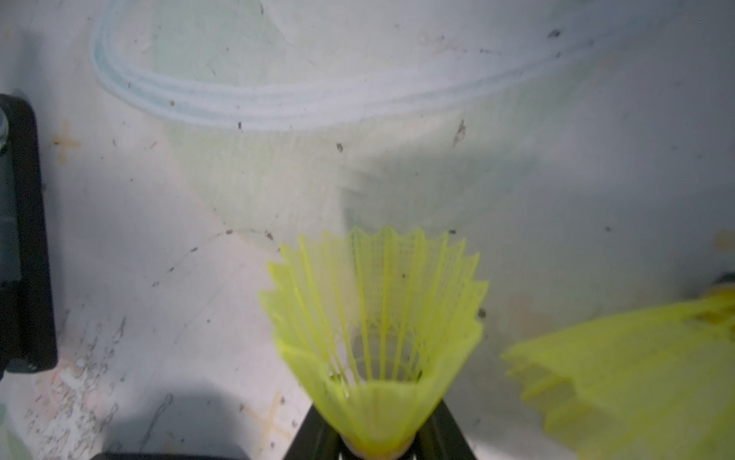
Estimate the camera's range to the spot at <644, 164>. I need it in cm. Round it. 8 centimeters
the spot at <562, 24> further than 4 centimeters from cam yes
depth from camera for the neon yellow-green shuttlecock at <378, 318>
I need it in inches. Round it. 4 inches
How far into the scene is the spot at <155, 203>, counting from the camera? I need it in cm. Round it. 13 centimeters
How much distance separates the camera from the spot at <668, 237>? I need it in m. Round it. 0.08 meters
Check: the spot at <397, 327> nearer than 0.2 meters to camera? yes
